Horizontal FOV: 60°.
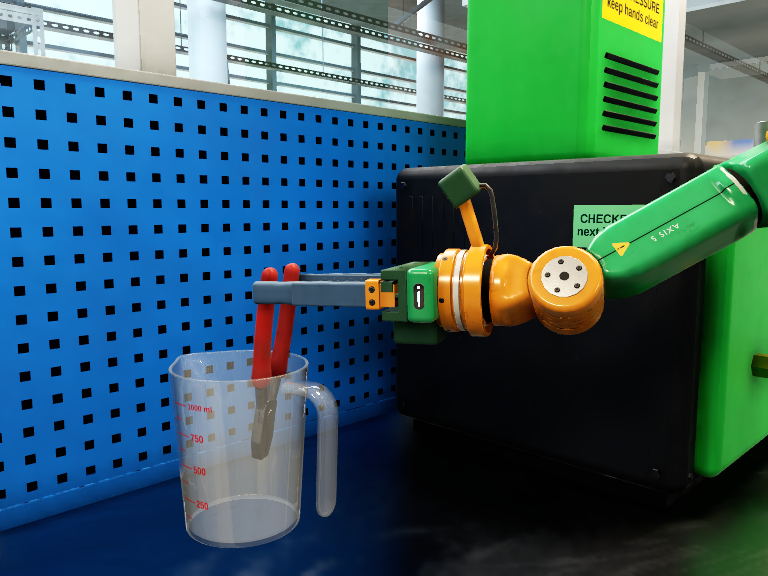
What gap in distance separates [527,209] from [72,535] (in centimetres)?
52.0

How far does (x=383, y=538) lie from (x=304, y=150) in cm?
44.3

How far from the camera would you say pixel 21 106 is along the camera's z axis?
572mm

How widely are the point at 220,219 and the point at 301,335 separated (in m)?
0.177

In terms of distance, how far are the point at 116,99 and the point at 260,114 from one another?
0.162 meters

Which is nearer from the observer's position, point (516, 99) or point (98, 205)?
point (98, 205)

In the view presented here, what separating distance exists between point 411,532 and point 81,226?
418mm

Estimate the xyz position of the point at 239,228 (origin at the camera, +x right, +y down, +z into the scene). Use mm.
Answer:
(-158, -65, 735)

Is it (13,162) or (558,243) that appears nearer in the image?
(13,162)

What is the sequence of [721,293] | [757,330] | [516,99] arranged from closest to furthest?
[721,293] < [757,330] < [516,99]

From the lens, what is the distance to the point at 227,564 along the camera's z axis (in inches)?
21.02

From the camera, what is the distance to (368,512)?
62.5 centimetres

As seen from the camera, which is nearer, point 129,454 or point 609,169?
point 609,169

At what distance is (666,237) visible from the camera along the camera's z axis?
461 millimetres

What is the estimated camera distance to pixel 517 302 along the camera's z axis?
18.78 inches

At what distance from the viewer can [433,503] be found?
644 millimetres

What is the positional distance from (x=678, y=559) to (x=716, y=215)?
0.926ft

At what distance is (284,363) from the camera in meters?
0.590

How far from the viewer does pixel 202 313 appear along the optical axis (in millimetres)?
712

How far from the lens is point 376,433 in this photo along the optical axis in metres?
0.844

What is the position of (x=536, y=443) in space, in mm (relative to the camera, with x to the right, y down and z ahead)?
(159, 162, 701)

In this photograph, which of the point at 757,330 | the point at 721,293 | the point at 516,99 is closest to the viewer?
the point at 721,293

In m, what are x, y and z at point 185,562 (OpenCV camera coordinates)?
(-0.159, 0.220, 0.537)
